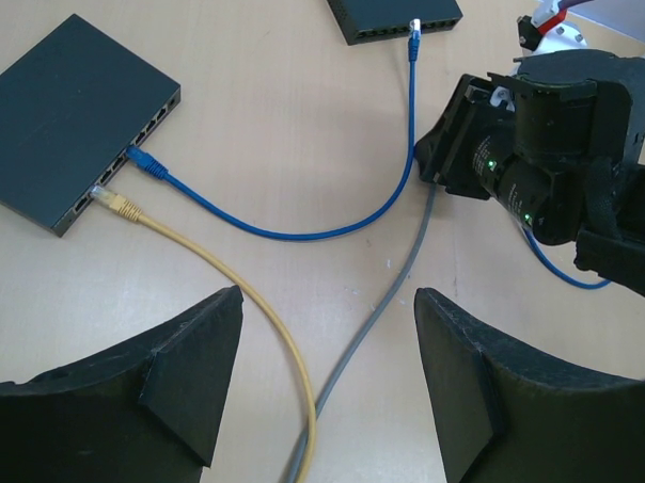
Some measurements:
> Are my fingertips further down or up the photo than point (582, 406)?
up
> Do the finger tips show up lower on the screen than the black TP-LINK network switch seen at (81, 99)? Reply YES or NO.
YES
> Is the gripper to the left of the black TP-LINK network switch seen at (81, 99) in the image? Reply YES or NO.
NO
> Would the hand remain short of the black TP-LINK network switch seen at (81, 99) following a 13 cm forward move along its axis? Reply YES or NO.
YES
